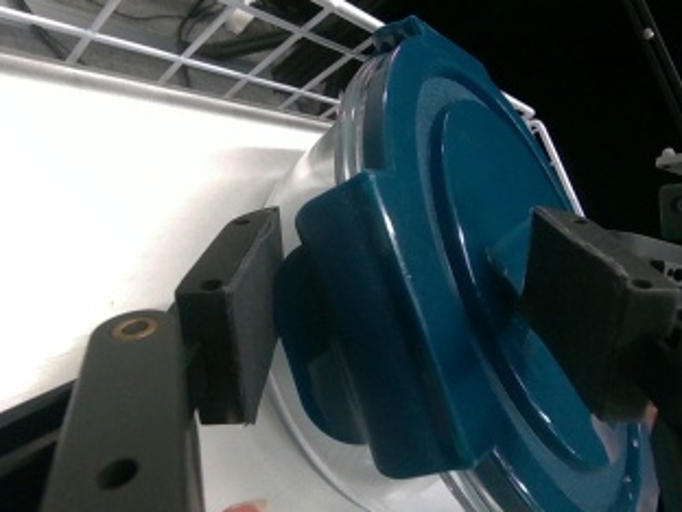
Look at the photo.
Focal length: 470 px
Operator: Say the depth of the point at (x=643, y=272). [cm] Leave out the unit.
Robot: 6.8
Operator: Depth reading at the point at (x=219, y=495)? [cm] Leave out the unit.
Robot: 11.1
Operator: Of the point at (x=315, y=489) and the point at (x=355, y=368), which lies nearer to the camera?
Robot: point at (x=355, y=368)
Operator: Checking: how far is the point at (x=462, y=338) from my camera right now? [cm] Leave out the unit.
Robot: 7.5
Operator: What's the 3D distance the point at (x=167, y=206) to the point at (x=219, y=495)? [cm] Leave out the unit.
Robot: 7.6
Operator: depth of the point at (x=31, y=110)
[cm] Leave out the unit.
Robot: 11.8
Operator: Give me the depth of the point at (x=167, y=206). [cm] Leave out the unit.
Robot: 13.6
